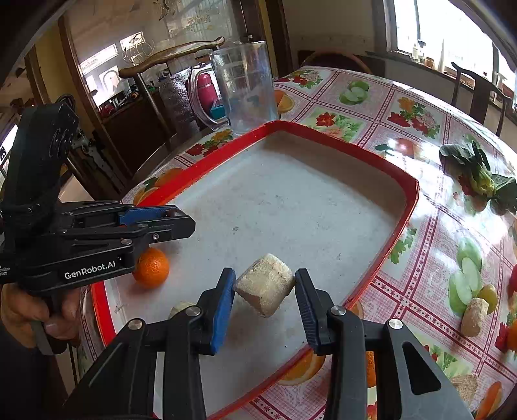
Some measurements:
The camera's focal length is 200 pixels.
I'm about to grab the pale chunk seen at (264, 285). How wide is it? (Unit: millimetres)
approx. 31 mm

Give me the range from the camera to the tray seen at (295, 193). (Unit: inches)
approx. 7.8 in

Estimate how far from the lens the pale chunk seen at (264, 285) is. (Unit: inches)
approx. 4.2 in

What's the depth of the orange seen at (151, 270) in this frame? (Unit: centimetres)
approx. 13.8 cm

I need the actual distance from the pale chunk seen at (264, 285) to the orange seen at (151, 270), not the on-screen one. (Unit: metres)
approx. 0.097 m

